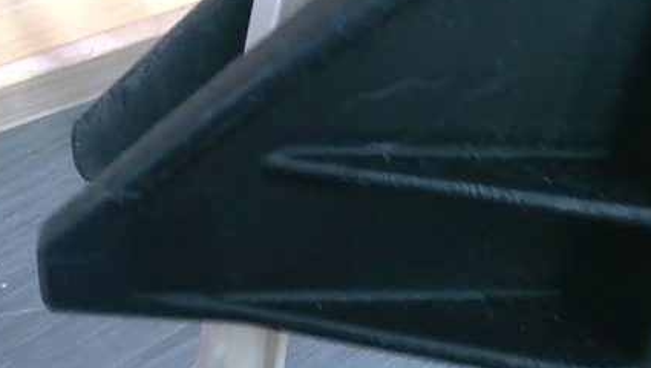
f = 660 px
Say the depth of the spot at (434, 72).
Looks like 7.5 cm.
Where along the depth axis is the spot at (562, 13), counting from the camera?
The camera is 7.7 cm from the spot at (562, 13).
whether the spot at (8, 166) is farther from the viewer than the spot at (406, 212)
Yes.
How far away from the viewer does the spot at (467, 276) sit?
Its depth is about 8.6 cm.
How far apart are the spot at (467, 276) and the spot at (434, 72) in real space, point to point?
It comes to 2.7 cm.
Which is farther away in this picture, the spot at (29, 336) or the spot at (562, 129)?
The spot at (29, 336) sits farther back.
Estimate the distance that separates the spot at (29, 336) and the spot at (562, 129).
~38.9 cm
